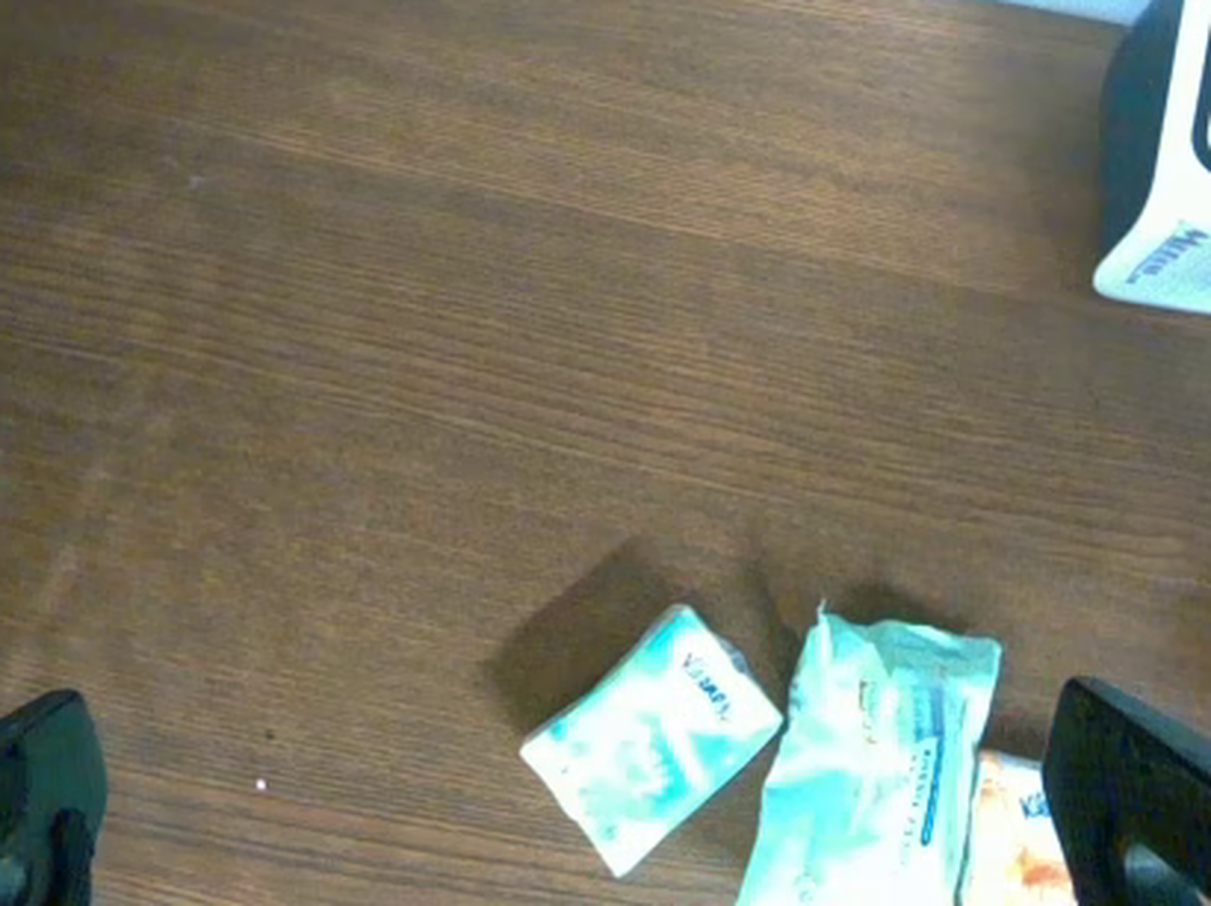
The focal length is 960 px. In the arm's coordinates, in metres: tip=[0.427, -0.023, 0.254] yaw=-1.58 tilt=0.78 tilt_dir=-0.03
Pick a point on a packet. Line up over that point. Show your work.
Packet: pixel (858, 857)
Going straight down, the gripper lands at: (558, 728)
Gap right in the image ≈ 0.094 m
Gap up in the image ≈ -0.038 m
Image right, in the arm's axes = (cos(yaw), sin(yaw)) = (cos(-1.58), sin(-1.58)) = (-0.009, -1.000)
Image up, in the arm's axes = (-sin(yaw), cos(yaw)) = (1.000, -0.009)
Move = gap right × image right + gap up × image up = 0.094 × (-0.009, -1.000) + (-0.038) × (1.000, -0.009) = (-0.039, -0.094) m
Goal = tip + move = (0.427, -0.023) + (-0.039, -0.094) = (0.388, -0.117) m
Length of the move = √((-0.039)² + (-0.094)²) = 0.102 m
Lined up before the move (within 0.02 m)? 0.102 ≥ 0.02, so no
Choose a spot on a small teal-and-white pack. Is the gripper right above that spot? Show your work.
Small teal-and-white pack: pixel (654, 739)
Going straight down, the gripper lands at: (558, 728)
Gap right in the image ≈ 0.031 m
Gap up in the image ≈ -0.003 m
Image right, in the arm's axes = (cos(yaw), sin(yaw)) = (cos(-1.58), sin(-1.58)) = (-0.009, -1.000)
Image up, in the arm's axes = (-sin(yaw), cos(yaw)) = (1.000, -0.009)
Move = gap right × image right + gap up × image up = 0.031 × (-0.009, -1.000) + (-0.003) × (1.000, -0.009) = (-0.003, -0.031) m
Goal = tip + move = (0.427, -0.023) + (-0.003, -0.031) = (0.424, -0.054) m
Length of the move = √((-0.003)² + (-0.031)²) = 0.031 m
Lined up (within 0.02 m)? 0.031 ≥ 0.02, so no
